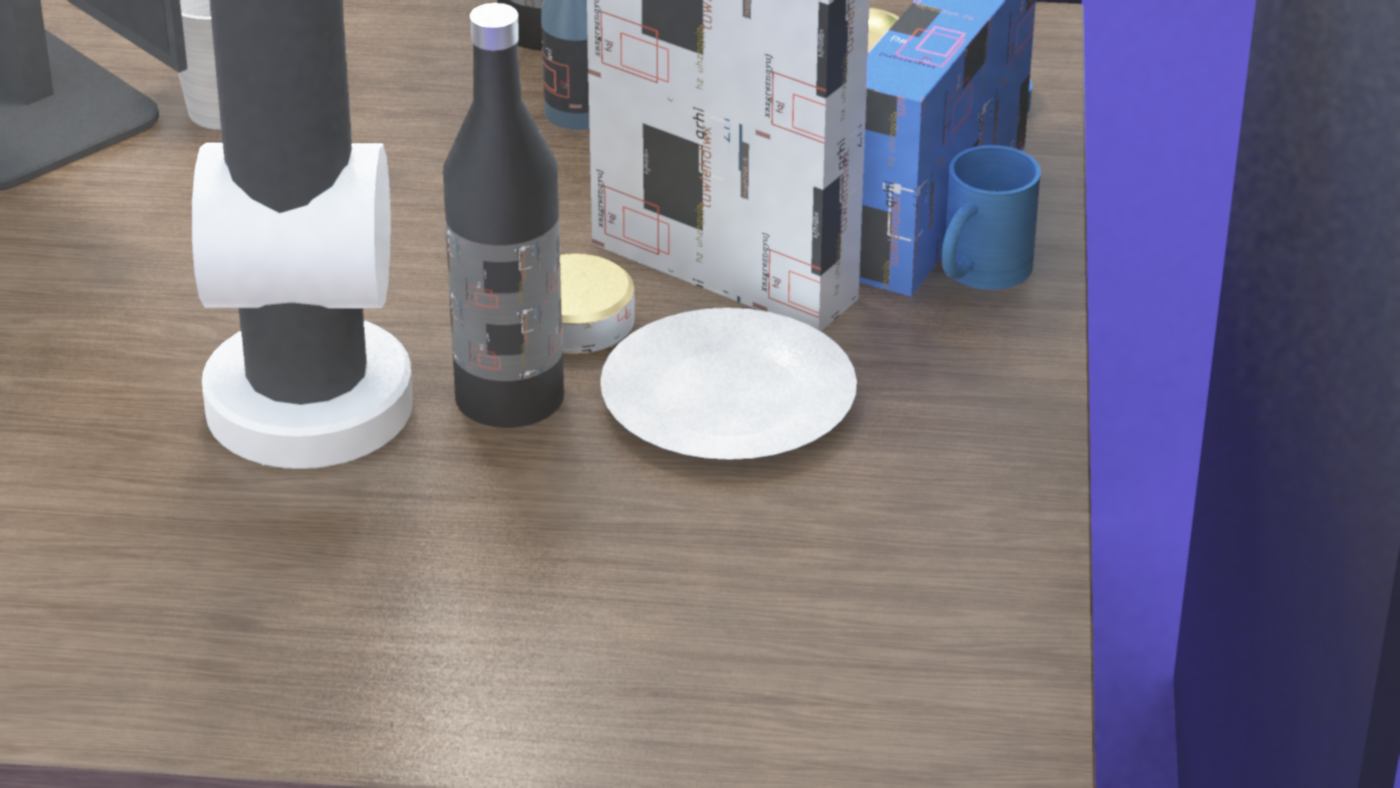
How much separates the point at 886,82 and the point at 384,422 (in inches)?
16.77

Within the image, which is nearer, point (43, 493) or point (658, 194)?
point (43, 493)

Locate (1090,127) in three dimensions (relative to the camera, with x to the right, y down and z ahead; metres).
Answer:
(0.485, -0.331, 3.896)

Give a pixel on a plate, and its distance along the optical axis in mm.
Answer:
(728, 383), 2187 mm

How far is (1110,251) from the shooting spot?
367.3 centimetres

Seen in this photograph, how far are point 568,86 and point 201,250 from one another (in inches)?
19.35

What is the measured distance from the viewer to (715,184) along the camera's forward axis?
7.307 feet

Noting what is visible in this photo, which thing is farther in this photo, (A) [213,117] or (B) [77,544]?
(A) [213,117]

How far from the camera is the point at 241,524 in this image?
2.065 meters

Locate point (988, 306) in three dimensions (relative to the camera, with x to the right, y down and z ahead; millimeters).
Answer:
(209, -63, 2270)

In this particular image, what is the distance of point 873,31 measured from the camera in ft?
8.473

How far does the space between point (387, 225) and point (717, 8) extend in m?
0.270

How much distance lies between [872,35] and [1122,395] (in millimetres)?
971

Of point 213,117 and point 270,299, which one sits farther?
point 213,117

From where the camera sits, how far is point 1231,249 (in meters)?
2.716

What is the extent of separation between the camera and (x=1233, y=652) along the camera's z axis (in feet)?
8.237

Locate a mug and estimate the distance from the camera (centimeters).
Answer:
(991, 217), 225.1 centimeters

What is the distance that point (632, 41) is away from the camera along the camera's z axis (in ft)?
7.235

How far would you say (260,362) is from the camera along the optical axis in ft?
6.905
